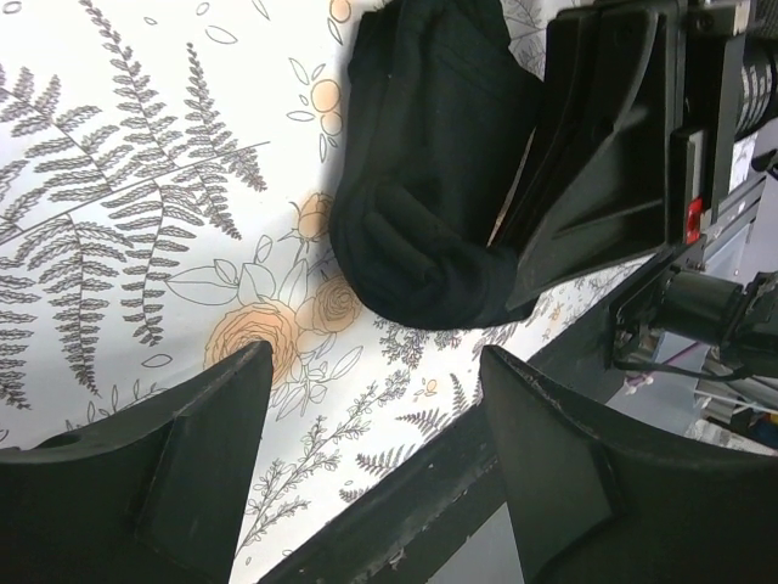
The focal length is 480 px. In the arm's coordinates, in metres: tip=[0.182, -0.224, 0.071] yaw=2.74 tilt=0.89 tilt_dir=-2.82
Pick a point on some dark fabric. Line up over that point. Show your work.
Dark fabric: at (444, 104)
Going straight down, the gripper lands at: (283, 308)
Offset right in the picture ~ 0.067 m
Offset up in the picture ~ 0.076 m
Picture right, in the arm's axes = (cos(yaw), sin(yaw)) = (cos(2.74), sin(2.74)) = (-0.920, 0.391)
Picture up, in the arm's axes = (-sin(yaw), cos(yaw)) = (-0.391, -0.920)
Move = offset right * picture right + offset up * picture up = 0.067 * (-0.920, 0.391) + 0.076 * (-0.391, -0.920) = (-0.091, -0.044) m
Goal = tip + move = (0.182, -0.224) + (-0.091, -0.044) = (0.091, -0.268) m
Length of the move = sqrt((-0.091)**2 + (-0.044)**2) = 0.101 m
Lined up already (within 0.02 m)? 0.101 >= 0.02, so no
